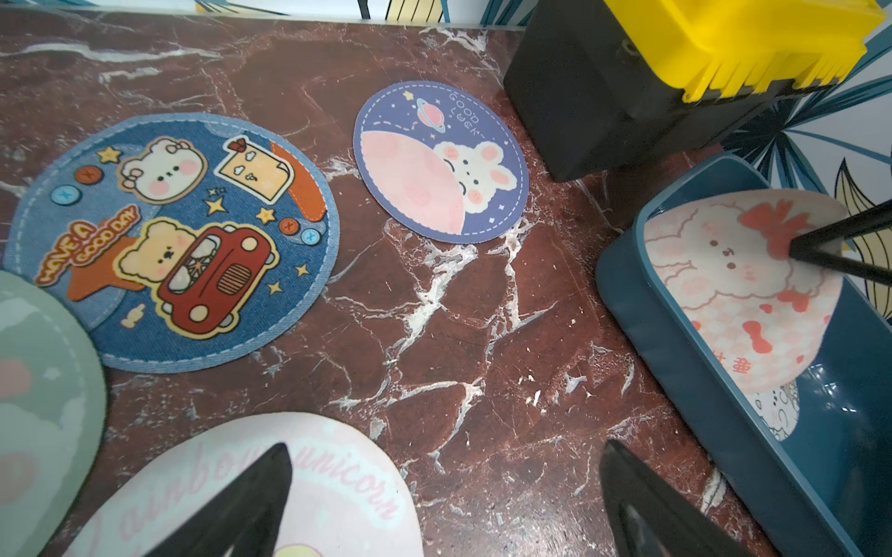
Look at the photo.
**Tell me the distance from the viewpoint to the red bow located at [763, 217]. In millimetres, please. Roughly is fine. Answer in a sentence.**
The red bow located at [763, 217] sits 276 mm from the camera.

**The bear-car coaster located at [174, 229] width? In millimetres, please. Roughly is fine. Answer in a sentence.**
The breadth of the bear-car coaster located at [174, 229] is about 180 mm.

